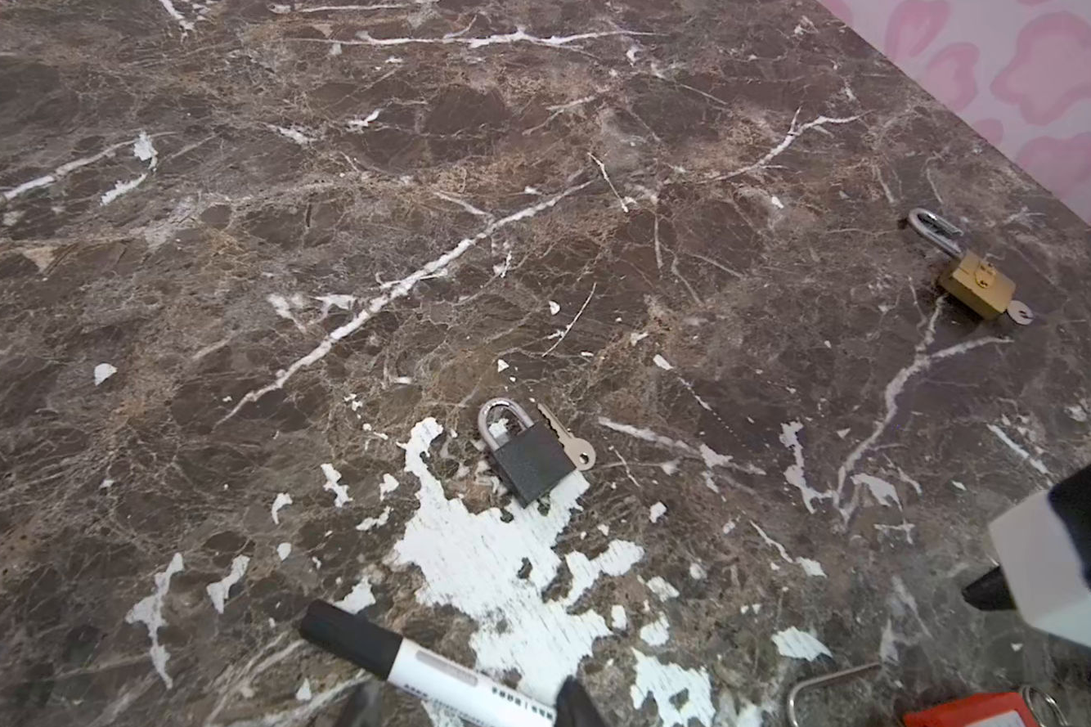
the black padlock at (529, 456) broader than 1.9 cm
yes
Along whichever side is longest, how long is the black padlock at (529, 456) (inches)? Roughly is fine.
2 in.
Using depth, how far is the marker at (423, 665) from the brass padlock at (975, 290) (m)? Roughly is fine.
Looks like 0.44 m.
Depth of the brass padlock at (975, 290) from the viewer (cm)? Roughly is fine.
38 cm from the camera.
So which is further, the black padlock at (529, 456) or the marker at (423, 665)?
The black padlock is deeper.
